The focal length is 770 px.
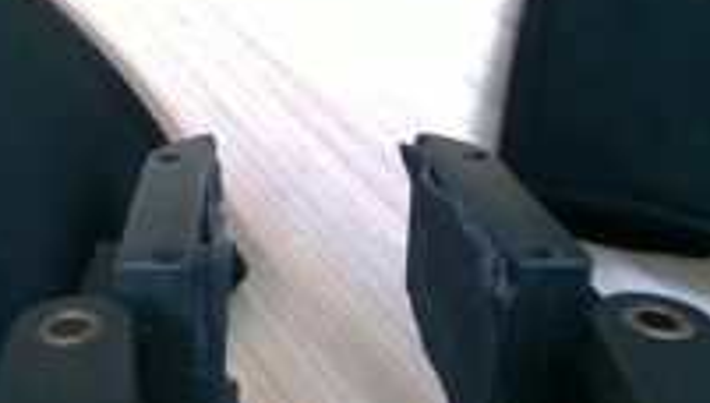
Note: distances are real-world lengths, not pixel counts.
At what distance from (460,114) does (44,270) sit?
0.085m

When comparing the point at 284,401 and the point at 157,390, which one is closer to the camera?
the point at 157,390

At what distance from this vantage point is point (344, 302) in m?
0.147

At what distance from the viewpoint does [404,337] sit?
0.147 meters

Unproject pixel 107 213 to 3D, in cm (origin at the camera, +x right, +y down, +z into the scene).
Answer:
(-4.6, 0.2, 13.8)

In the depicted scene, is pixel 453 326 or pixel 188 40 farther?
pixel 188 40

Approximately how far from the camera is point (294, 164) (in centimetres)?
14.9

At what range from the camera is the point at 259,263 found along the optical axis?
0.145 m

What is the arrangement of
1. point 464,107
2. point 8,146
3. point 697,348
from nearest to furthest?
1. point 697,348
2. point 8,146
3. point 464,107

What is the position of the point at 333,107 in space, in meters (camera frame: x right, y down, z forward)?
(-0.005, -0.019, 0.152)

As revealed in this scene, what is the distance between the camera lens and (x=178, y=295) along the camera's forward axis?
7.2 cm

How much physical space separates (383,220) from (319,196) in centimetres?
1.3

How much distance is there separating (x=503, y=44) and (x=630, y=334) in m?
0.097

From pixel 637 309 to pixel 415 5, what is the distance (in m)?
0.096

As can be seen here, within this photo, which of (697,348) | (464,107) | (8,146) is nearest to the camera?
(697,348)

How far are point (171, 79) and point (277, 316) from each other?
0.050m

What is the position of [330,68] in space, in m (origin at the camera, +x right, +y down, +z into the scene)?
(-0.005, -0.026, 0.153)

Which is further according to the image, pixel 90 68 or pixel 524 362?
pixel 90 68

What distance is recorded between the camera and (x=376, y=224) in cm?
15.0

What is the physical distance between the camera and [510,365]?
77 mm

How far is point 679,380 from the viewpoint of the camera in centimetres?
6.6

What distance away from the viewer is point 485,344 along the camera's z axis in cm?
7.9
